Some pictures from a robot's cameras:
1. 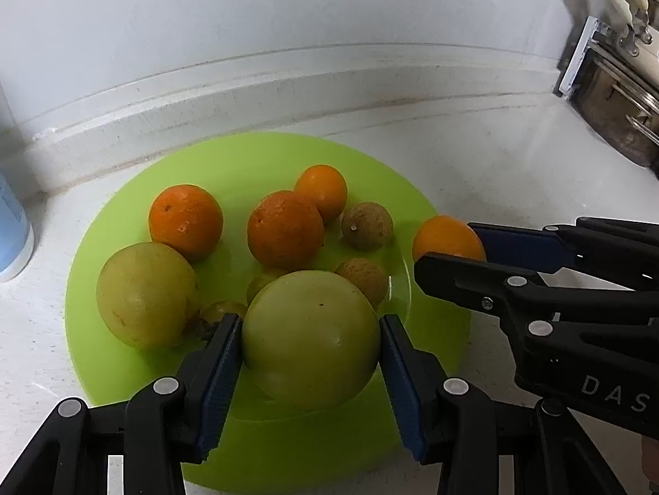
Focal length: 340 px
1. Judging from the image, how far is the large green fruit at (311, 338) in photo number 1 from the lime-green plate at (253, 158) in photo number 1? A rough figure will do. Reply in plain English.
The distance from the large green fruit at (311, 338) in photo number 1 to the lime-green plate at (253, 158) in photo number 1 is 16 cm.
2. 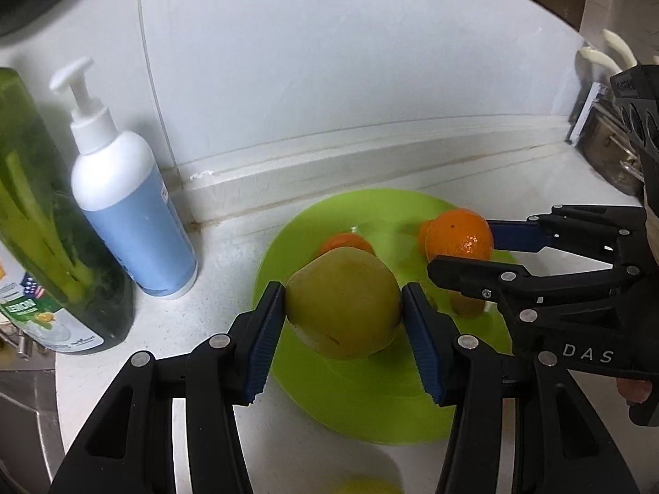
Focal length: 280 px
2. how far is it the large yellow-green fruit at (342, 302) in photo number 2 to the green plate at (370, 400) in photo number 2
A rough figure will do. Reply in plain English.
Between the large yellow-green fruit at (342, 302) in photo number 2 and the green plate at (370, 400) in photo number 2, the distance is 10 cm.
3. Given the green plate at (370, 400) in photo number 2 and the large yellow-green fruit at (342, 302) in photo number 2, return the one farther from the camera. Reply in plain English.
Between the green plate at (370, 400) in photo number 2 and the large yellow-green fruit at (342, 302) in photo number 2, the more distant from the lens is the green plate.
